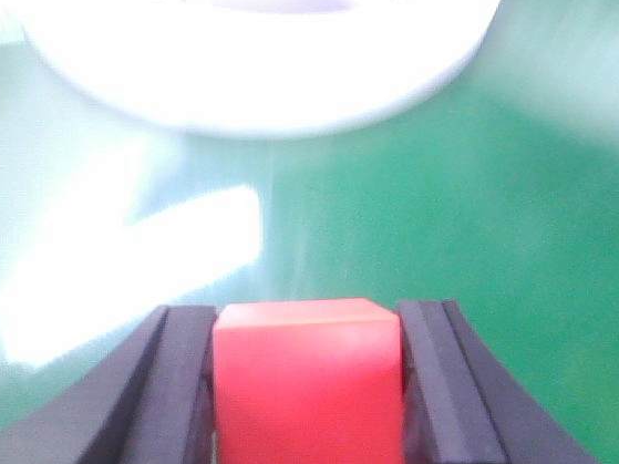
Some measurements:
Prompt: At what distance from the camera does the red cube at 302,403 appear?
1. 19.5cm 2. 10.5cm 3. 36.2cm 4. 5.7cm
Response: 2

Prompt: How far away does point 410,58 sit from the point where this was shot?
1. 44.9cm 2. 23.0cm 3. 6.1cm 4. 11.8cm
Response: 1

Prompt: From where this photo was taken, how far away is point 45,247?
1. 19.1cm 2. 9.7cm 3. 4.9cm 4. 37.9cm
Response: 4

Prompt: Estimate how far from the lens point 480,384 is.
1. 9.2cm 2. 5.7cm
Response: 1

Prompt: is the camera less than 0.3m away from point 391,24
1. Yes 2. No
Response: 2

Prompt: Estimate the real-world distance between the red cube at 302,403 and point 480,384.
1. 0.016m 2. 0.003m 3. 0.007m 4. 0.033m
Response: 4

